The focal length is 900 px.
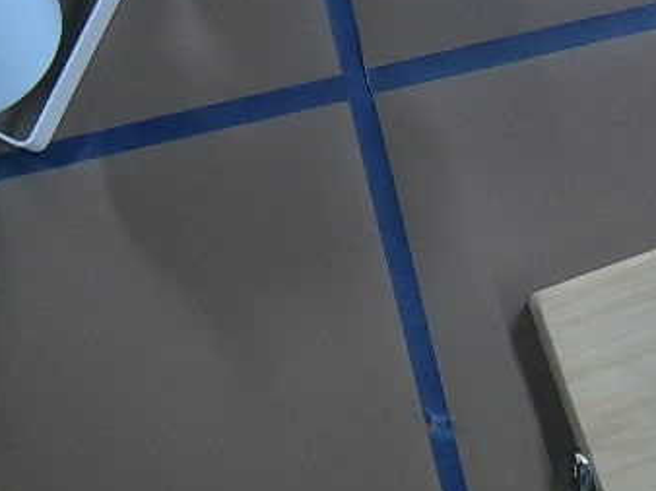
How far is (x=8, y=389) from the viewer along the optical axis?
35.7 cm

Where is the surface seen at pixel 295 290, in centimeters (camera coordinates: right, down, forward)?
(-1.2, 1.7, 35.4)

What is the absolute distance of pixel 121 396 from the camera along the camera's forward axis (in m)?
0.35

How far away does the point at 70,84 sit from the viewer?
36.3cm

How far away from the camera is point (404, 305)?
35.0 centimetres

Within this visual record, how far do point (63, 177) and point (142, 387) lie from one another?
86 mm

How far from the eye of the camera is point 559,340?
1.095 feet

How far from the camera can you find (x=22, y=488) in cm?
35.4

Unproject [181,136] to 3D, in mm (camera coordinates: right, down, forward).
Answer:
(-56, -41, 362)

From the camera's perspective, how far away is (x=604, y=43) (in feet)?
1.16

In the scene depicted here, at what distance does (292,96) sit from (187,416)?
130 mm

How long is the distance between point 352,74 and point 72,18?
0.11m

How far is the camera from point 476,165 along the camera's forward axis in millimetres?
352

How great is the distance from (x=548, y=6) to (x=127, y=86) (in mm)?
166

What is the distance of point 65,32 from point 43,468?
0.17 metres

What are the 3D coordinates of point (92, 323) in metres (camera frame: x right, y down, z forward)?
(-0.090, 0.030, 0.358)

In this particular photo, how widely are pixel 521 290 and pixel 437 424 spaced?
0.203 feet

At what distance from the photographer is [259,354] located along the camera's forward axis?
1.157ft
